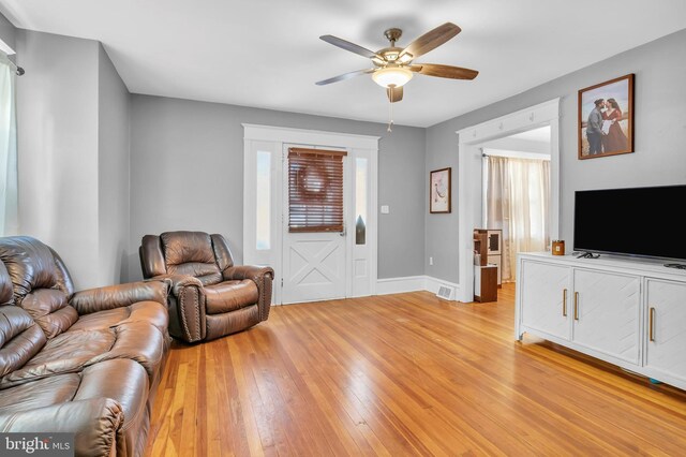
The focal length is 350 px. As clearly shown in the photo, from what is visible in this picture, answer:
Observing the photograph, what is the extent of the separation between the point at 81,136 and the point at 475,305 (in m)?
4.81

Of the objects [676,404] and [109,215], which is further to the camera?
[109,215]

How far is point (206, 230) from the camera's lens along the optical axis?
178 inches

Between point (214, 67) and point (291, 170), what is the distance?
1.73m

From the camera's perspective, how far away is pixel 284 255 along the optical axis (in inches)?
192

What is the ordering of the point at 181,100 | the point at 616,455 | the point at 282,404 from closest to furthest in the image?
1. the point at 616,455
2. the point at 282,404
3. the point at 181,100

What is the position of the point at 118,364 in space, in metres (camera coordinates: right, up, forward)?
(-1.03, -0.62, 1.61)

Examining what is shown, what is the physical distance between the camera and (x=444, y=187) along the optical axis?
534 cm

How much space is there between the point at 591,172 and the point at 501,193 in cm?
327

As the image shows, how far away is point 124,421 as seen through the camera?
1.22 m

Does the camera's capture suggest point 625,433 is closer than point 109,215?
Yes

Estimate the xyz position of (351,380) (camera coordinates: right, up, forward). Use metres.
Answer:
(0.06, -1.12, 2.58)

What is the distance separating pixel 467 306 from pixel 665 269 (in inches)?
101

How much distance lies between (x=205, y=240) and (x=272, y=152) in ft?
4.98

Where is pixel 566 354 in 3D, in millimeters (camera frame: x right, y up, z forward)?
(1990, -1121, 3115)

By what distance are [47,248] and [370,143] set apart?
406cm

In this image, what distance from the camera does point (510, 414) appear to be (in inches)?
83.8

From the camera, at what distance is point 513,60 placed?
10.6ft

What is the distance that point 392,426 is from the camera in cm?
200

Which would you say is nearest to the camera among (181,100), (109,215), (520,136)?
(109,215)

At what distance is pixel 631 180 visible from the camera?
117 inches

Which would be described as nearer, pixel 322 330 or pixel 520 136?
pixel 322 330

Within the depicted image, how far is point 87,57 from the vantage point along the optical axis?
2910mm
